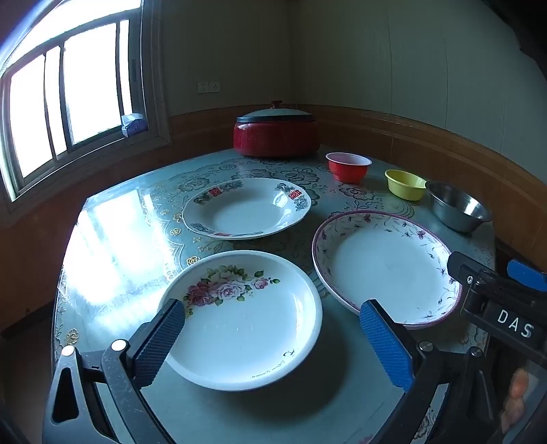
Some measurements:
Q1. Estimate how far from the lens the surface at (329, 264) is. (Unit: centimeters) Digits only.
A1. 24.5

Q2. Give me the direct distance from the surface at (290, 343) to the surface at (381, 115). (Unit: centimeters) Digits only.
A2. 146.4

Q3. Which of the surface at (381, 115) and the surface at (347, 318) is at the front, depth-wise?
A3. surface at (347, 318)

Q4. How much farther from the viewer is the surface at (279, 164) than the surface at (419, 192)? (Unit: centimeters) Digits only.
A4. 23.8

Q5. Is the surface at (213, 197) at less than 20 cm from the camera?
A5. no

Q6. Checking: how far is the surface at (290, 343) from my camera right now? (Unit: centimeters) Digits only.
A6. 16.8

